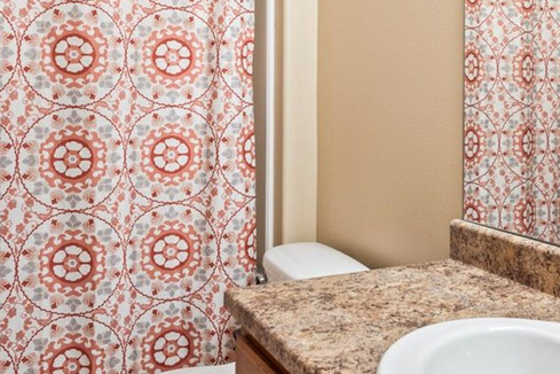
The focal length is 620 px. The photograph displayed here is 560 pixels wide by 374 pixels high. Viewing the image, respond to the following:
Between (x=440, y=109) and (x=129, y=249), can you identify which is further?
(x=129, y=249)

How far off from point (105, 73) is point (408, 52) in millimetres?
882

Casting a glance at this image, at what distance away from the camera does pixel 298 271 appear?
5.68 feet

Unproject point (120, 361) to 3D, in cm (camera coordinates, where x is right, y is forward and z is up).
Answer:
(-46, 199, -50)

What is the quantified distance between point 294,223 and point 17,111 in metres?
0.87

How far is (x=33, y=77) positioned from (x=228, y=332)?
0.97 m

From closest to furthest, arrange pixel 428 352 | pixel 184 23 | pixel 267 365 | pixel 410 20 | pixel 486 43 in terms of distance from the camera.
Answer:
pixel 428 352 → pixel 267 365 → pixel 486 43 → pixel 410 20 → pixel 184 23

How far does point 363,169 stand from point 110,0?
0.87 meters

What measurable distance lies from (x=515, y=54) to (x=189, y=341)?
1364 millimetres

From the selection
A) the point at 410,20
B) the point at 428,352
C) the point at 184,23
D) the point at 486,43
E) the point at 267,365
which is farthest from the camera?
the point at 184,23

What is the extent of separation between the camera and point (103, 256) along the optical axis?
191 cm

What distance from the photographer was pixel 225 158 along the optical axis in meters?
1.96

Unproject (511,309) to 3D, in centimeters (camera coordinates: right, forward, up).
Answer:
(38, 102, -20)

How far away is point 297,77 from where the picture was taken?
1982 millimetres

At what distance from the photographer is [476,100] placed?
1257mm

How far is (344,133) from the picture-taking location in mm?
1850

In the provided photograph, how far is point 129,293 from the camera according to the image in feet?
6.42

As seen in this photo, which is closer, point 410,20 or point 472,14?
point 472,14

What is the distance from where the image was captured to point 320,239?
6.80ft

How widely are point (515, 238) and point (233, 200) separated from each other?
3.32 ft

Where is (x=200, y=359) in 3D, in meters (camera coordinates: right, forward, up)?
(-0.23, 2.06, -0.53)

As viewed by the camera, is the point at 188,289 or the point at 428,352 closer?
the point at 428,352

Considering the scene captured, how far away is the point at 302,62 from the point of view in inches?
78.0
